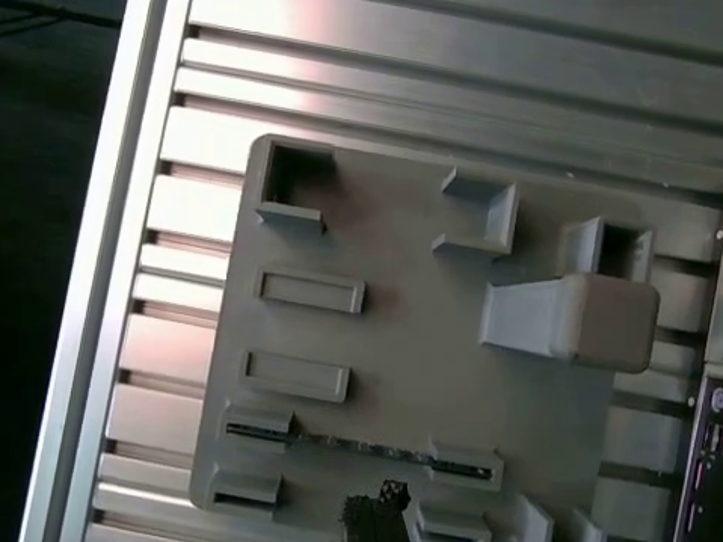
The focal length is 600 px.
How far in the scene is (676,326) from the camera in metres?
0.340

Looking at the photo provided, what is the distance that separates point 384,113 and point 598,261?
0.142 metres

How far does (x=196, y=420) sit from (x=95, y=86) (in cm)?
106.7

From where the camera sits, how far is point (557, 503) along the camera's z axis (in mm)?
325

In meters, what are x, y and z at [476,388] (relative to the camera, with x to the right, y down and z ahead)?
(0.062, 0.064, 0.328)

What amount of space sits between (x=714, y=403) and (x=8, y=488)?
1251 mm

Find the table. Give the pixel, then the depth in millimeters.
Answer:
[455,53], 345 millimeters

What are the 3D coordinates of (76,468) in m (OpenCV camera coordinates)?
(-0.160, 0.111, 0.323)

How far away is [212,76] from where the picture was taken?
340mm

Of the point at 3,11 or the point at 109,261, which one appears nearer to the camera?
the point at 109,261

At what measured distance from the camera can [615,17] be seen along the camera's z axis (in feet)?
1.145

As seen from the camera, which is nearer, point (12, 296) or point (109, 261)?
point (109, 261)

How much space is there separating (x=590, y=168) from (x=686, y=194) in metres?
0.056

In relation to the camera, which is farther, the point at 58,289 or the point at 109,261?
the point at 58,289

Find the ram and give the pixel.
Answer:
(359,446)

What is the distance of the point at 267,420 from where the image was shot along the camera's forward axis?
30.0cm

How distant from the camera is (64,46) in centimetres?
118.8

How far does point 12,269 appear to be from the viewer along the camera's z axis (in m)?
1.155

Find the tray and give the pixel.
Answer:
[412, 325]

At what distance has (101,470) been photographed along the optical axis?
32.4 cm
